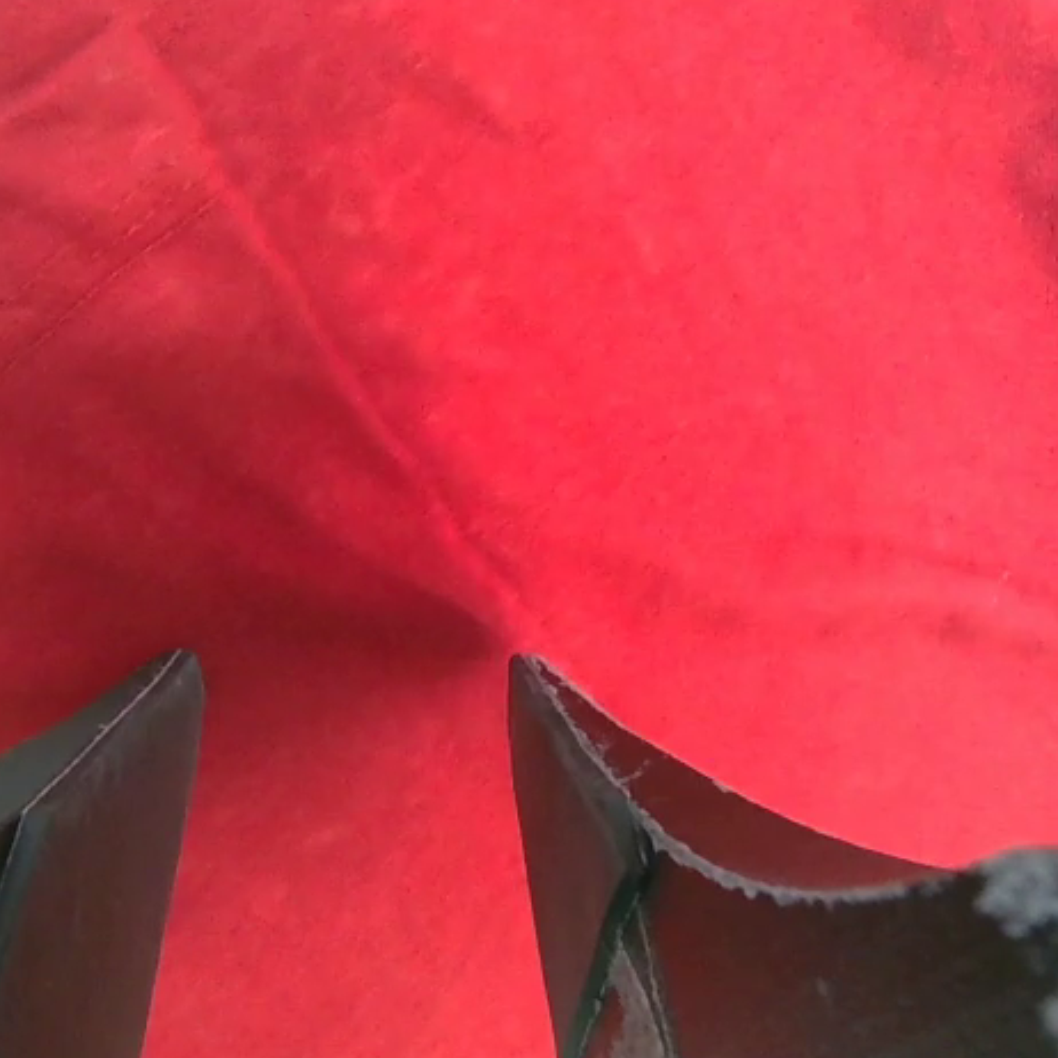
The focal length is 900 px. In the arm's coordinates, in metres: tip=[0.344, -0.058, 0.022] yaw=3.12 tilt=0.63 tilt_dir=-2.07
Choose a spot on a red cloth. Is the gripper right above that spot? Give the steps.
Red cloth: pixel (356, 335)
Where the gripper would land: (329, 644)
Offset right in the image ~ 0.005 m
Offset up in the image ~ 0.054 m
Image right, in the arm's axes = (cos(yaw), sin(yaw)) = (cos(3.12), sin(3.12)) = (-1.000, 0.022)
Image up, in the arm's axes = (-sin(yaw), cos(yaw)) = (-0.022, -1.000)
Move = offset right * image right + offset up * image up = 0.005 * (-1.000, 0.022) + 0.054 * (-0.022, -1.000) = (-0.006, -0.054) m
Goal = tip + move = (0.344, -0.058) + (-0.006, -0.054) = (0.338, -0.112) m
Length of the move = sqrt((-0.006)**2 + (-0.054)**2) = 0.054 m
Lined up (within 0.02 m)? 0.054 >= 0.02, so no
